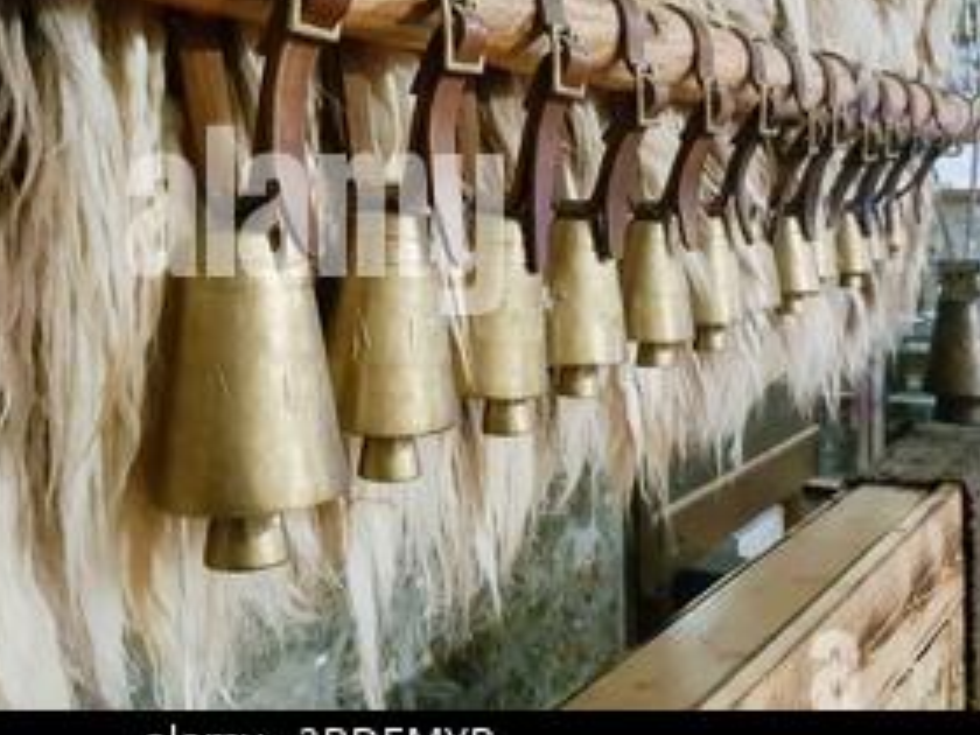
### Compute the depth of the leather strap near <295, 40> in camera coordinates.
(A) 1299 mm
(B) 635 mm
B

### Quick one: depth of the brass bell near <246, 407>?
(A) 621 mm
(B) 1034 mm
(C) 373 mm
A

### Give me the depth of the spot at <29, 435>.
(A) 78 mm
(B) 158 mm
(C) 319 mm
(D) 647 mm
D

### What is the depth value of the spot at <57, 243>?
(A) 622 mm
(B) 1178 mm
A

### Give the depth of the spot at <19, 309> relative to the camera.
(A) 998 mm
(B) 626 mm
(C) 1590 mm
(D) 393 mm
B

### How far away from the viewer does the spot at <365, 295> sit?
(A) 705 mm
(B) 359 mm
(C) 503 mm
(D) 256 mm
A

